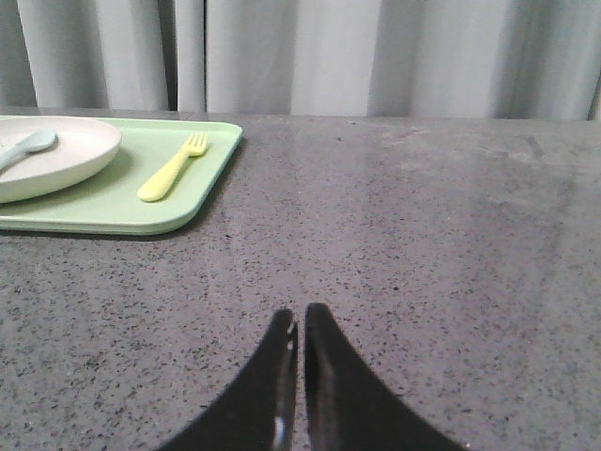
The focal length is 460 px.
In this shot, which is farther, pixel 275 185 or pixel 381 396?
pixel 275 185

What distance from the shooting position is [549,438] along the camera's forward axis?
0.615 ft

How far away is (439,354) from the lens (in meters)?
0.229

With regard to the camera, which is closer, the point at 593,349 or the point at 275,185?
the point at 593,349

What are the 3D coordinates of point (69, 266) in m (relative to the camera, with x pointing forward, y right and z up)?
(0.297, -0.146, -0.033)

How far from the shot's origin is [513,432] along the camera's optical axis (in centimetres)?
19.0

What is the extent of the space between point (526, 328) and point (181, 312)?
0.186 metres

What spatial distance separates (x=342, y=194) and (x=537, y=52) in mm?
413

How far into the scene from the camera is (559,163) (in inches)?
18.95

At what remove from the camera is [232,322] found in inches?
9.82

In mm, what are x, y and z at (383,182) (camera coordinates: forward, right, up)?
(429, 80, 30)

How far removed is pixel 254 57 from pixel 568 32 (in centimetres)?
41.2

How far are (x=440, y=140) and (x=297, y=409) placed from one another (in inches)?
20.02

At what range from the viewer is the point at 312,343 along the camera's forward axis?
9.3 centimetres

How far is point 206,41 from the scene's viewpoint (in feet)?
2.067

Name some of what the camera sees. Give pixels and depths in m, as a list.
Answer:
- fork (172,167): 0.427 m
- plate (66,156): 0.462 m
- speckled grey table (423,244): 0.327 m
- green tray (112,211): 0.361 m

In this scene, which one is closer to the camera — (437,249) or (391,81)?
(437,249)

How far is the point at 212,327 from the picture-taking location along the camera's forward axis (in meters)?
0.246
